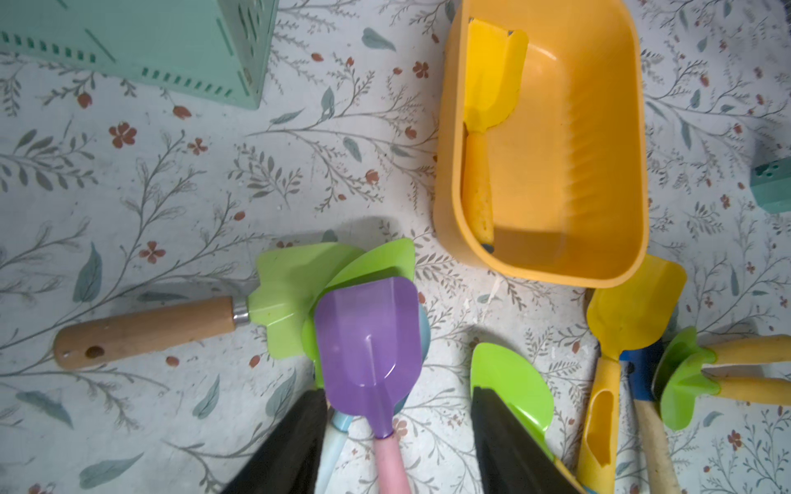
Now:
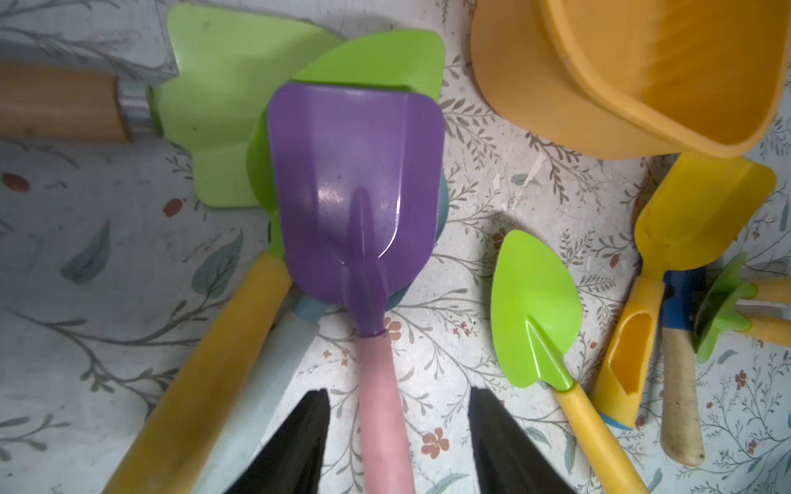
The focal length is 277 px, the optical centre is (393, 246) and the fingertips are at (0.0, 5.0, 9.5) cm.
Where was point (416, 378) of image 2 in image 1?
[423, 465]
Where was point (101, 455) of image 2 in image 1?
out of view
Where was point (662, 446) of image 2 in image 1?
out of view
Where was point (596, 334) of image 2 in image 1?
[572, 411]
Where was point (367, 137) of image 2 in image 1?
[372, 312]
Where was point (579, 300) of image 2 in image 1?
[549, 385]
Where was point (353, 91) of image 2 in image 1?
[362, 286]
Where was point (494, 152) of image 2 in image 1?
[461, 283]
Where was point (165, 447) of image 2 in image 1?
out of view
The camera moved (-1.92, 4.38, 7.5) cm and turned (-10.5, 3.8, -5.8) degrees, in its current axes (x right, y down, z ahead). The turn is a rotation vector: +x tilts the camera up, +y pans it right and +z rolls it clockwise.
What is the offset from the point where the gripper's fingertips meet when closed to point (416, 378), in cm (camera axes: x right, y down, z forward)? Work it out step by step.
Match in image 1: (423, 465)
Lens distortion: small
With the camera's turn undone = (423, 465) rotated by (10.5, -3.8, 5.8) degrees = (385, 393)
Shift in x = 385 - 416 = -31 px
Pixels from centre = 385 - 393 = -8 px
Depth = (focal length * move right - pixels from centre * move ahead) / shift = (277 * (-1.92) - (-8) * 7.5) / (-31) = (-531.84 - (-60)) / (-31) = -471.84 / (-31) = 15.2 cm
Right of the camera ~ 1.3 cm
Down from the camera ~ 6.8 cm
Offset = (right, down, depth) - fingertips = (1.3, 6.8, 15.2) - (0.0, 5.0, 9.5) = (1.3, 1.8, 5.7) cm
Between the fingers? no
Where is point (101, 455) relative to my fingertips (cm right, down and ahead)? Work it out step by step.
Match in image 1: out of view, so can't triangulate
Estimated depth ~ 11.6 cm
Right of the camera ~ -12.3 cm
Down from the camera ~ 8.2 cm
Offset = (right, down, depth) - fingertips = (-12.3, 8.2, 11.6) - (0.0, 5.0, 9.5) = (-12.3, 3.2, 2.1) cm
Between the fingers? no
